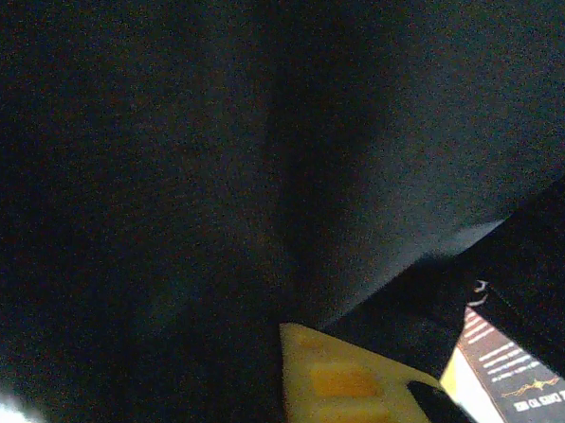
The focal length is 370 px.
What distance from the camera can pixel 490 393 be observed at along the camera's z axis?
364 mm

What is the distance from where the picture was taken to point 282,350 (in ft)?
0.25

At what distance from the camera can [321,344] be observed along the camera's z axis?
0.08 meters

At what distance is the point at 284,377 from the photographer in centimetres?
6.6

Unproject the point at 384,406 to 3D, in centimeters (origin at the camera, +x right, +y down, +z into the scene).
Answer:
(1.6, 3.1, 5.9)

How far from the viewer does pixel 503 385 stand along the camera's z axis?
345 mm

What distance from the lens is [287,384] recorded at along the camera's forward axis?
0.209 feet

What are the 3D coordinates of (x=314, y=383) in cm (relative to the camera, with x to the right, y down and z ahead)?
(0.6, 3.1, 6.7)

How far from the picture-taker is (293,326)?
87 millimetres

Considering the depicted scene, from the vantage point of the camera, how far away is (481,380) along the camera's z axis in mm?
373

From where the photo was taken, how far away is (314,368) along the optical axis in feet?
0.23
